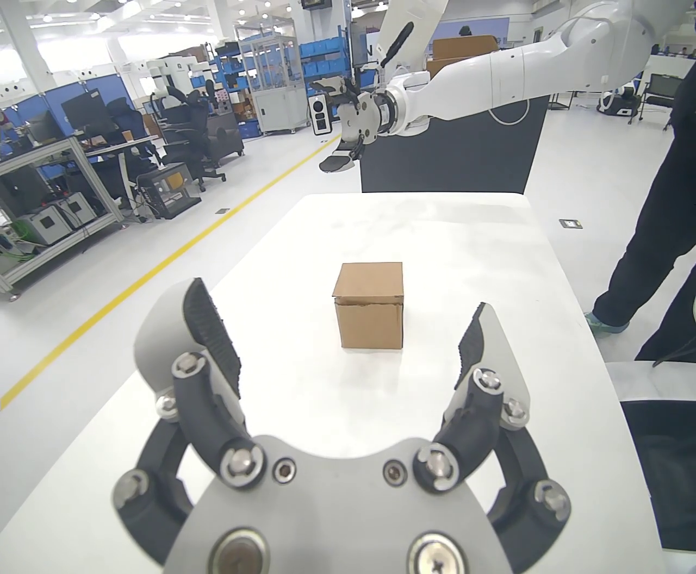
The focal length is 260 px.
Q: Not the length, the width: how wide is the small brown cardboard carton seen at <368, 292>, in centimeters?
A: 8.0 centimeters
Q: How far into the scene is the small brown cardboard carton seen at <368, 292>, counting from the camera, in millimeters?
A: 302 millimeters
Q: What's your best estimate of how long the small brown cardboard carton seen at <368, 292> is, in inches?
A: 4.4 inches
